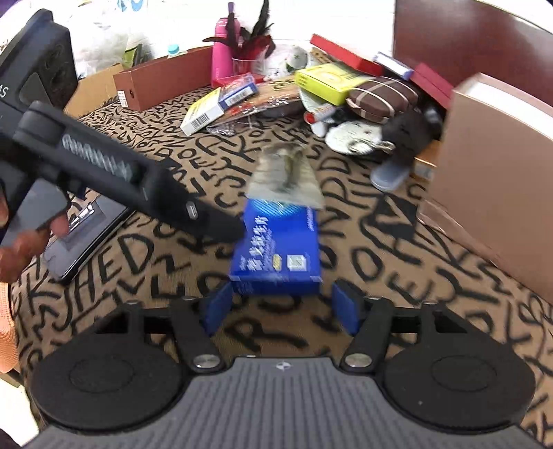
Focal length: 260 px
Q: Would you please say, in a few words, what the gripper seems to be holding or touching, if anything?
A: A blue, block-like item
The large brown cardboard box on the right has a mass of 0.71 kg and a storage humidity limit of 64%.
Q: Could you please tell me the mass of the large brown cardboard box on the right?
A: The large brown cardboard box on the right has a mass of 0.71 kg.
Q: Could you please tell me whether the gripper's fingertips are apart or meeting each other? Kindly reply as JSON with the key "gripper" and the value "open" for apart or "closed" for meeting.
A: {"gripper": "open"}
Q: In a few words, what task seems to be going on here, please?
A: Handling small items on a table
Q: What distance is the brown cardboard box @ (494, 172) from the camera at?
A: About 0.129 metres
